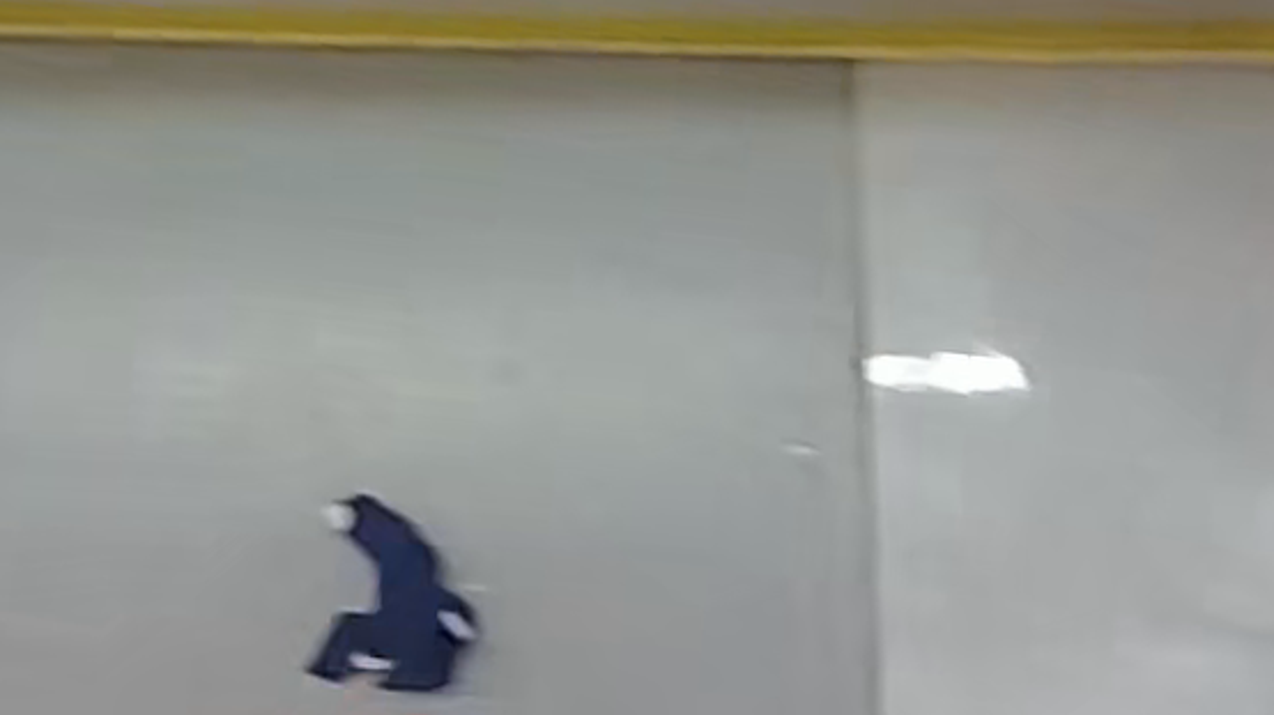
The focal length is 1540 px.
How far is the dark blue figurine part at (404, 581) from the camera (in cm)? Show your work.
Edge pixels: (380, 497), (380, 692)
Real size ≈ 4.5 cm
Size in pixels = 692 − 497 = 195 px
Depth = focal length × real size / size in pixels = 1540 × 4.5 / 195 = 35.5 cm
